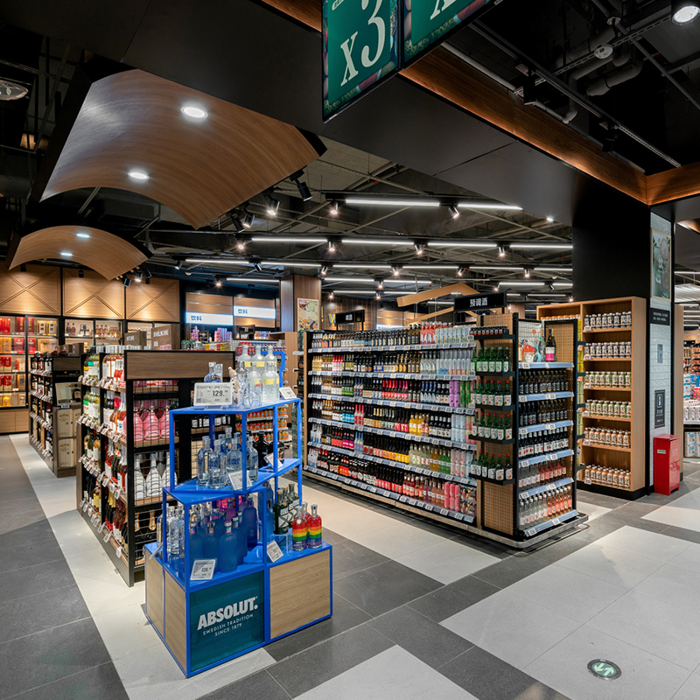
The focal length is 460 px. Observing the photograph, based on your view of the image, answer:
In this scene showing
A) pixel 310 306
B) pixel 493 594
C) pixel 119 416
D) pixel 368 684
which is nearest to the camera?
pixel 368 684

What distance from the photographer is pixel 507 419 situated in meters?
4.32

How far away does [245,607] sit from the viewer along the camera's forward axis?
287cm

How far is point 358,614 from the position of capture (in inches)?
128

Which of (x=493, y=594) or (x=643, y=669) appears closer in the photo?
(x=643, y=669)

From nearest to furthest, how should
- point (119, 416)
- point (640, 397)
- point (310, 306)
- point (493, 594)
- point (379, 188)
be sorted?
point (493, 594) → point (119, 416) → point (640, 397) → point (379, 188) → point (310, 306)

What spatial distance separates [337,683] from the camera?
8.35 ft

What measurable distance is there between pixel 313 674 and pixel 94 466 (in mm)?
3398

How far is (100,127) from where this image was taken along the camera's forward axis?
390 cm

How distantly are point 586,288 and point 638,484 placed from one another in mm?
2916

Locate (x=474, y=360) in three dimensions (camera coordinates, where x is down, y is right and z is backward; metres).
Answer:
(0.11, 1.25, -4.57)

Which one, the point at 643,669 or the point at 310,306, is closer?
the point at 643,669

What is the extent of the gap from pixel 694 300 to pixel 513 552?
1769cm

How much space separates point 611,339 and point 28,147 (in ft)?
27.9

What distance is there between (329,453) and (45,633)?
4.33 m

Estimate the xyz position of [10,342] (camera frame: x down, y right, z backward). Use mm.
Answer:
(-198, -9029, -12156)

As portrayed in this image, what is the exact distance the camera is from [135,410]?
12.5 feet

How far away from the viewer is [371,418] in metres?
6.10

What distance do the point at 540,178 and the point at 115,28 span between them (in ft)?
14.4

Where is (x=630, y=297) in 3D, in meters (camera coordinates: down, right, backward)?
(-0.71, 3.83, -6.23)

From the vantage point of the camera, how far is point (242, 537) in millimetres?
3012

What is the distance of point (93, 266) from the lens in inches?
413
